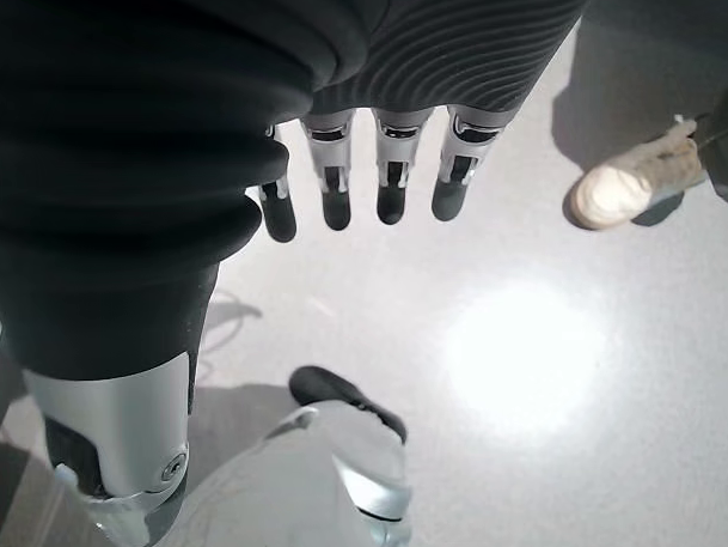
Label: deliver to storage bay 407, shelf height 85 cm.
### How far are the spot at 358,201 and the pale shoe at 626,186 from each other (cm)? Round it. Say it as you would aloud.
Forty centimetres.

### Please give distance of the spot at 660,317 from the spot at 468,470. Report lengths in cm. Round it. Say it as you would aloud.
Thirty-seven centimetres.

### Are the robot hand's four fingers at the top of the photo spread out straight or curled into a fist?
Spread out straight

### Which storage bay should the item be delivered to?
It should be delivered to storage bay 407.

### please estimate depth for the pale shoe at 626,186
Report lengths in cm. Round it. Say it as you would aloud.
Fifty-three centimetres.

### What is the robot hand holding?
The robot hand isn't holding anything.

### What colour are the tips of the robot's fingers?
The fingertips are dark grey or black.

